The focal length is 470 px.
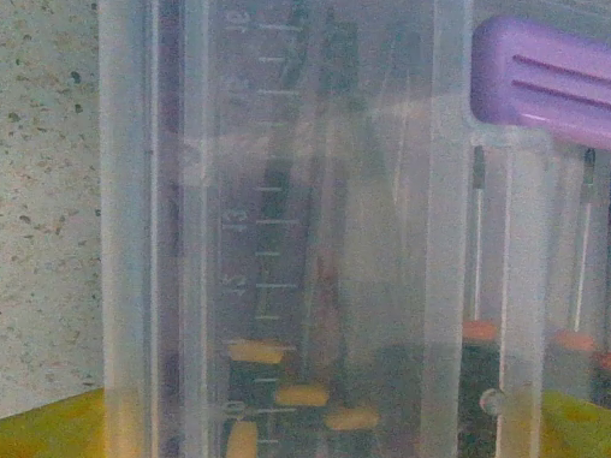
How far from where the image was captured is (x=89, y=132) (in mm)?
181

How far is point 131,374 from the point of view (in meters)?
0.078

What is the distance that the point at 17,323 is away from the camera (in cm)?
17.5

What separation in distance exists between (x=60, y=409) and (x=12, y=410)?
12.2 centimetres

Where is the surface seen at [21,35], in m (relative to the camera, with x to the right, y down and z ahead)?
(-0.104, -0.070, 0.173)

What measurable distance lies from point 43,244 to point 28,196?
0.019 metres

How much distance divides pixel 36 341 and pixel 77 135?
0.080 metres

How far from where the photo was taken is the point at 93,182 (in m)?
0.181

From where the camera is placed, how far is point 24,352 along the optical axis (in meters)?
0.176

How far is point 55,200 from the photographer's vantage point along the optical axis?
7.00 inches

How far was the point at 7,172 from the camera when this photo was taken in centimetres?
17.3

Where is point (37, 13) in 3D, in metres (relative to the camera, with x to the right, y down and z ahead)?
(-0.098, -0.079, 0.175)

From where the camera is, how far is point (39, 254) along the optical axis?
176mm

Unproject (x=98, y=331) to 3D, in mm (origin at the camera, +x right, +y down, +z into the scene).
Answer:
(-81, 40, 183)

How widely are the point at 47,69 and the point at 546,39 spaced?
0.167m

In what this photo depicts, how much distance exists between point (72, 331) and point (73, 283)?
19mm

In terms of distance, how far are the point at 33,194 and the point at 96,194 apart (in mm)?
22

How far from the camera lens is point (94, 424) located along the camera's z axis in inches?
3.04
